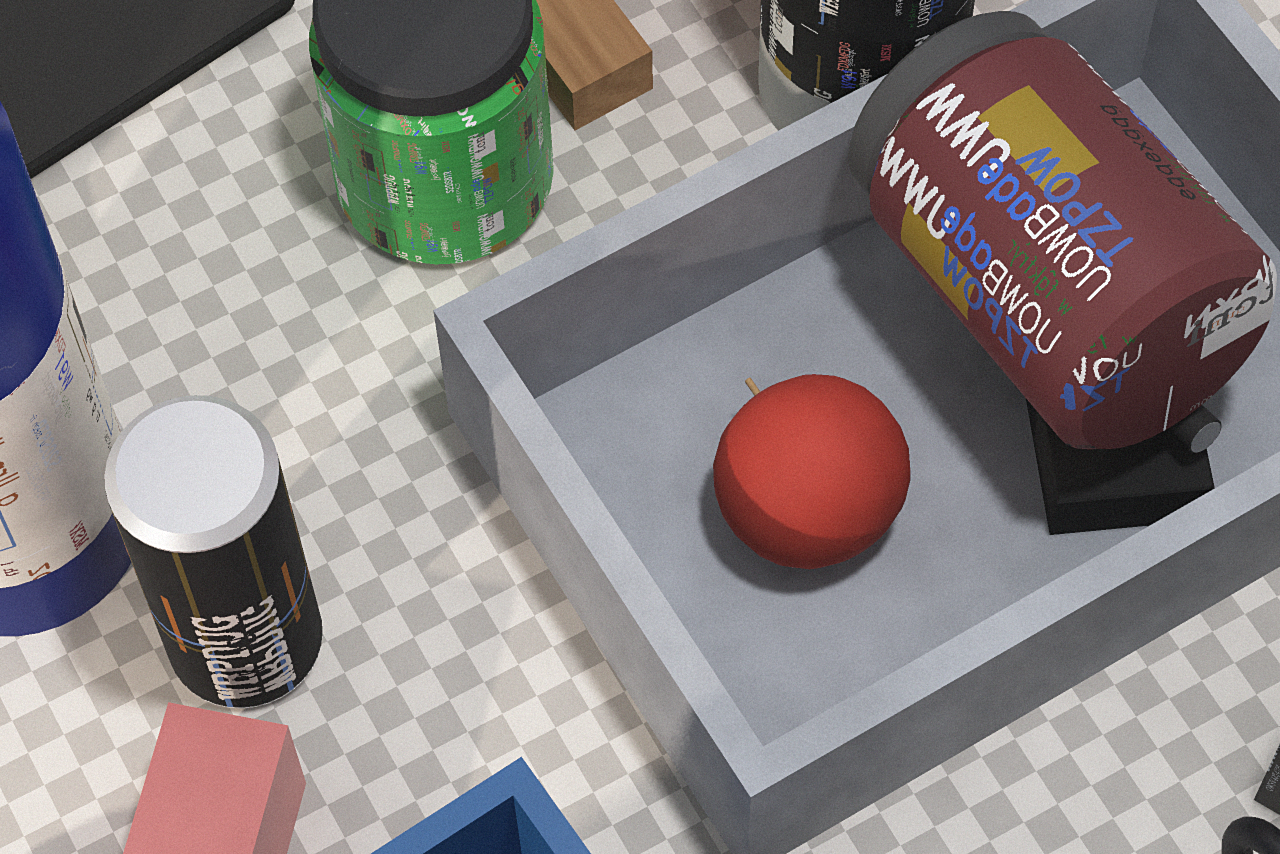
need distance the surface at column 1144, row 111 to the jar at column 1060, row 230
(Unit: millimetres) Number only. 185
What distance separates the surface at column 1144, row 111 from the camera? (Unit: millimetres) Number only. 1146
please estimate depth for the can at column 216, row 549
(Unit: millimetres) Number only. 932
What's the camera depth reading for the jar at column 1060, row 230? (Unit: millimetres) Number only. 978
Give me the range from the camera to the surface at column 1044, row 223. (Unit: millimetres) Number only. 981
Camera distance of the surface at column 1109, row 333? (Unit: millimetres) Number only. 963
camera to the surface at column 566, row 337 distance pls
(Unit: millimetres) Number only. 1070
